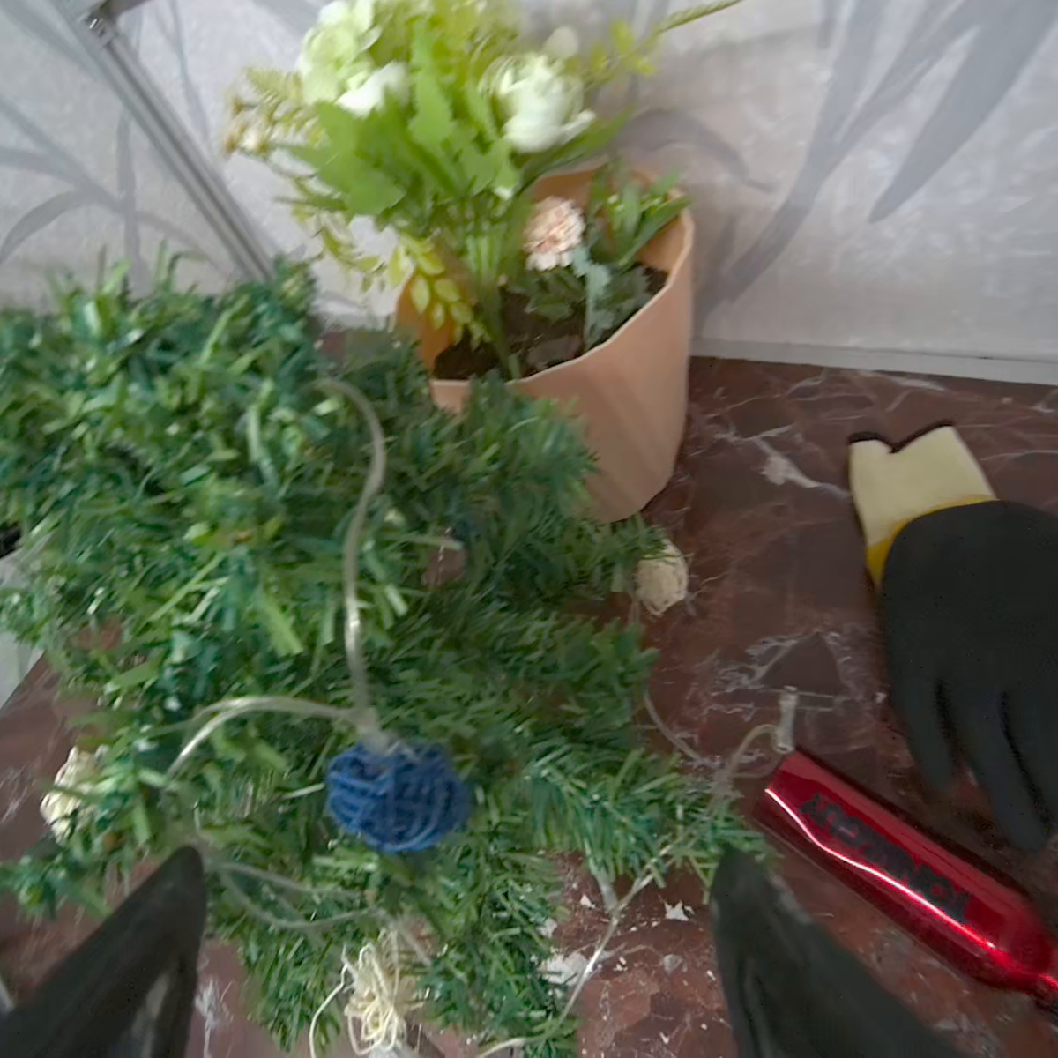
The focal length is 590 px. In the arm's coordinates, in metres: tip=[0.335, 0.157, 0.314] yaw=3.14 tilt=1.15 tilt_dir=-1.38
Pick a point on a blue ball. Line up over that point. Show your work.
Blue ball: pixel (398, 795)
Where the gripper would land: (678, 978)
Offset right in the image ≈ -0.021 m
Offset up in the image ≈ 0.018 m
Image right, in the arm's axes = (cos(yaw), sin(yaw)) = (cos(3.14), sin(3.14)) = (-1.000, 0.002)
Image up, in the arm's axes = (-sin(yaw), cos(yaw)) = (-0.002, -1.000)
Move = offset right × image right + offset up × image up = -0.021 × (-1.000, 0.002) + 0.018 × (-0.002, -1.000) = (0.021, -0.018) m
Target = tip + move = (0.335, 0.157) + (0.021, -0.018) = (0.356, 0.139) m
Distance to move = √(0.021² + (-0.018)²) = 0.028 m
Lined up already (within 0.02 m)? 0.028 ≥ 0.02, so no
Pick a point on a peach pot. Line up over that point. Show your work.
Peach pot: pixel (622, 383)
Where the gripper would land: (678, 978)
Offset right in the image ≈ 0.041 m (measured in the arm's xy plane; from this camera angle, the point appears left of the landing spot)
Offset up in the image ≈ 0.260 m
Image right, in the arm's axes = (cos(yaw), sin(yaw)) = (cos(3.14), sin(3.14)) = (-1.000, 0.002)
Image up, in the arm's axes = (-sin(yaw), cos(yaw)) = (-0.002, -1.000)
Move = offset right × image right + offset up × image up = 0.041 × (-1.000, 0.002) + 0.260 × (-0.002, -1.000) = (-0.042, -0.260) m
Target = tip + move = (0.335, 0.157) + (-0.042, -0.260) = (0.293, -0.103) m
Distance to move = √((-0.042)² + (-0.260)²) = 0.263 m
Lined up already (within 0.02 m)? 0.263 ≥ 0.02, so no
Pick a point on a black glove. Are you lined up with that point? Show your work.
Black glove: pixel (1004, 582)
Where the gripper would land: (678, 978)
Offset right in the image ≈ 0.210 m
Offset up in the image ≈ 0.163 m
Image right, in the arm's axes = (cos(yaw), sin(yaw)) = (cos(3.14), sin(3.14)) = (-1.000, 0.002)
Image up, in the arm's axes = (-sin(yaw), cos(yaw)) = (-0.002, -1.000)
Move = offset right × image right + offset up × image up = 0.210 × (-1.000, 0.002) + 0.163 × (-0.002, -1.000) = (-0.210, -0.163) m
Target = tip + move = (0.335, 0.157) + (-0.210, -0.163) = (0.125, -0.006) m
Distance to move = √((-0.210)² + (-0.163)²) = 0.266 m
Lined up (within 0.02 m)? 0.266 ≥ 0.02, so no
